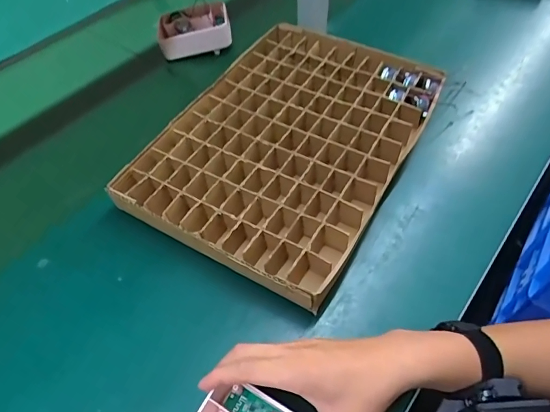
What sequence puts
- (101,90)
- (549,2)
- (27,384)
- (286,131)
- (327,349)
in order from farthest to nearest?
(549,2) > (101,90) > (286,131) > (27,384) > (327,349)

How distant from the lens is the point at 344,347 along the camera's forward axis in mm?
344

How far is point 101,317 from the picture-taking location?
47.6 centimetres

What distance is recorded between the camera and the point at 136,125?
781mm

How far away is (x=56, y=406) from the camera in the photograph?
0.436m

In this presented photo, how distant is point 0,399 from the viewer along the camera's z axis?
0.423 metres

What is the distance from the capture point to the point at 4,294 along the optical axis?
0.465 metres

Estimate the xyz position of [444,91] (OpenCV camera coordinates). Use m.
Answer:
(0.251, -0.170, 0.604)

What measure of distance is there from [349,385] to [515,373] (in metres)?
0.167

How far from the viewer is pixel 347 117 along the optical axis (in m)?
0.588

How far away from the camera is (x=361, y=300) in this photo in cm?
44.0

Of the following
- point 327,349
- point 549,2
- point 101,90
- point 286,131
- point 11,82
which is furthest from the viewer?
point 549,2

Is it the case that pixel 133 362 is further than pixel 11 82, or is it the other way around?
pixel 11 82

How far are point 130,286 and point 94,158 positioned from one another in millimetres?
391

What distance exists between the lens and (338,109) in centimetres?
58.0

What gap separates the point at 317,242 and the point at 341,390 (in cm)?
17.9

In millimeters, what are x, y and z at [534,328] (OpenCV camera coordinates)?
(243, 115, 383)

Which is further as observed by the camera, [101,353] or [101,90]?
[101,90]

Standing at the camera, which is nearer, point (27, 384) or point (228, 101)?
point (27, 384)

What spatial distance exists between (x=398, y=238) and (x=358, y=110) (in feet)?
0.623

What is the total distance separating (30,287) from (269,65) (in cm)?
44.8

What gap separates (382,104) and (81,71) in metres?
0.606

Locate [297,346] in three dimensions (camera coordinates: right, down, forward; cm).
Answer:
(1.9, 12.0, 34.6)
